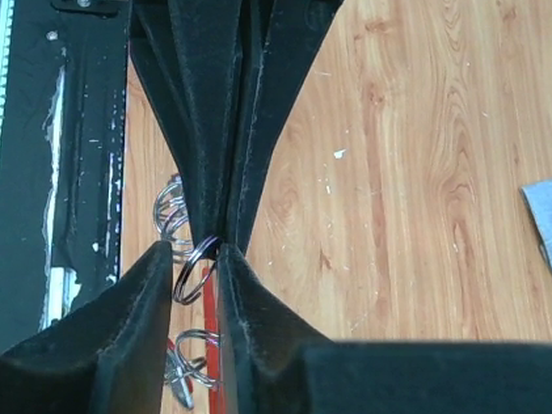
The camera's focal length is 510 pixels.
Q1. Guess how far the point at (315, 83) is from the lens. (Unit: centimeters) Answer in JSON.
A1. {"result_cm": 56.5}

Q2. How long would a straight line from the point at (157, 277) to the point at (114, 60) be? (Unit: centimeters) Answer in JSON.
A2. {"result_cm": 44.9}

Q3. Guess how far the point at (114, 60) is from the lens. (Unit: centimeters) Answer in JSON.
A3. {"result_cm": 50.7}

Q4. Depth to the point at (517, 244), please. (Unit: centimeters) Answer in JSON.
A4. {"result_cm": 59.2}

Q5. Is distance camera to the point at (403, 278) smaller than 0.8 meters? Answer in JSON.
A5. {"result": true}

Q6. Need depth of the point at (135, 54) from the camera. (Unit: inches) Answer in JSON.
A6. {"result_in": 6.3}

